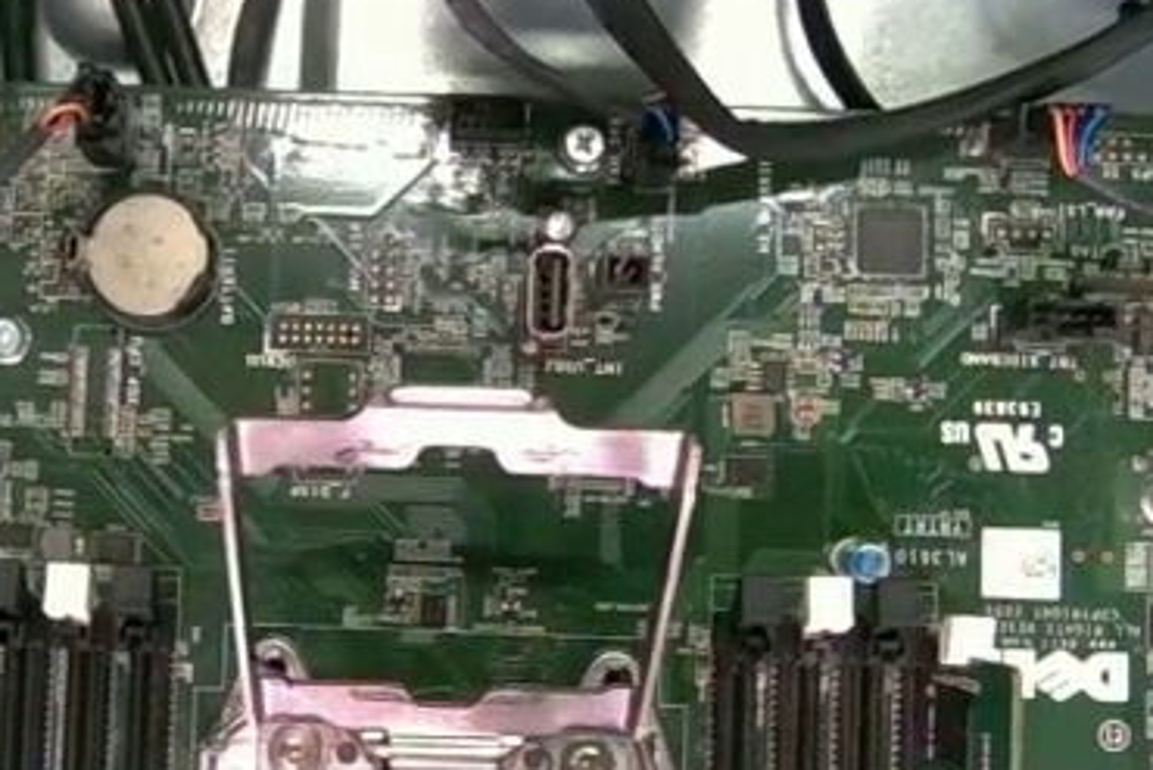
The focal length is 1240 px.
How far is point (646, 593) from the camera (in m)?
0.202
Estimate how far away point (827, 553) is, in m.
0.202
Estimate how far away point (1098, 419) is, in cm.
20.3
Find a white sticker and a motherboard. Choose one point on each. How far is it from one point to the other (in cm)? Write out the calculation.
White sticker: at (1017, 559), depth: about 20.2 cm
Motherboard: at (911, 512), depth: about 20.3 cm
Offset across the image: about 1.9 cm
Depth offset = 20.3 - 20.2 = 0.1 cm
Distance = sqrt(offset across the image^2 + depth offset^2) = sqrt(1.9^2 + 0.1^2) = 1.9 cm
